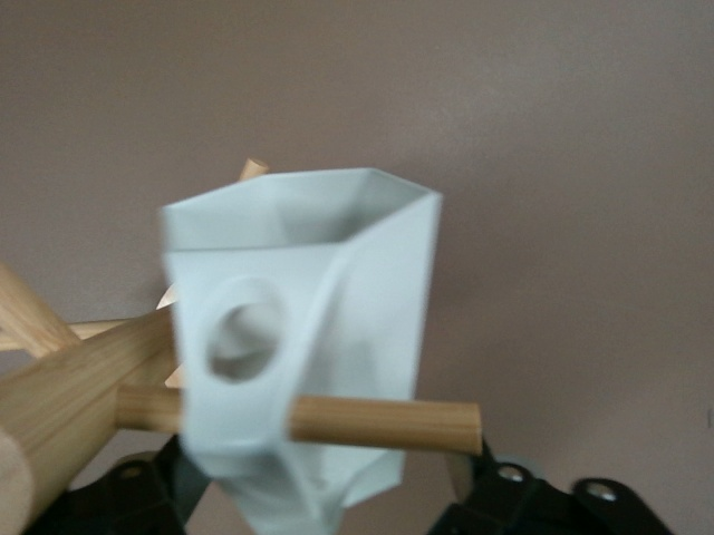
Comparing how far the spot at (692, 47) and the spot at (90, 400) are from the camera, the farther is the spot at (692, 47).
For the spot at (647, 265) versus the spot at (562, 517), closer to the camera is the spot at (562, 517).
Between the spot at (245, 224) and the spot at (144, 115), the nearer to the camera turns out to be the spot at (245, 224).
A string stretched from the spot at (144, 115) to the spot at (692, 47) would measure 51.3 cm.
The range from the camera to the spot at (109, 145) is 32.8 cm.
